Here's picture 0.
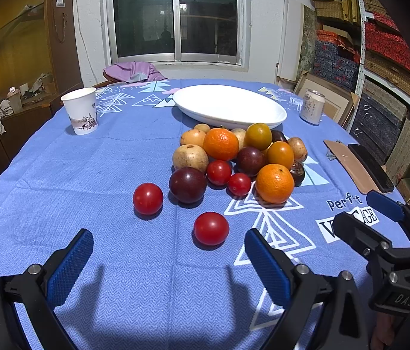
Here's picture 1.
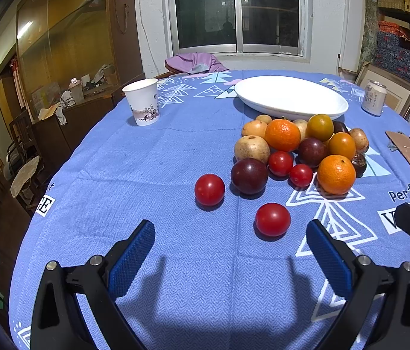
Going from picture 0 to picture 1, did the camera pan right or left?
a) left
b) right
a
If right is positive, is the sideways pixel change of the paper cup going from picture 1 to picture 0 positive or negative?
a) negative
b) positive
a
